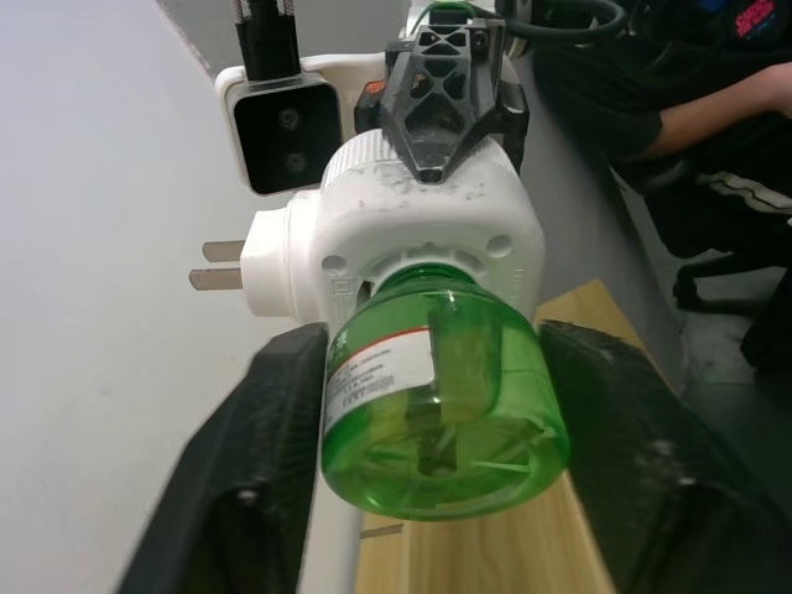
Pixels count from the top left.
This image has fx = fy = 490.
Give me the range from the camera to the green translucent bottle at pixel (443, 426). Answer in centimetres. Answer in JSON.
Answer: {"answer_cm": 7.3}
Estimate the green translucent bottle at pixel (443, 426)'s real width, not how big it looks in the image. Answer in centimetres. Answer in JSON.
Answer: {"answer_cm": 3.8}
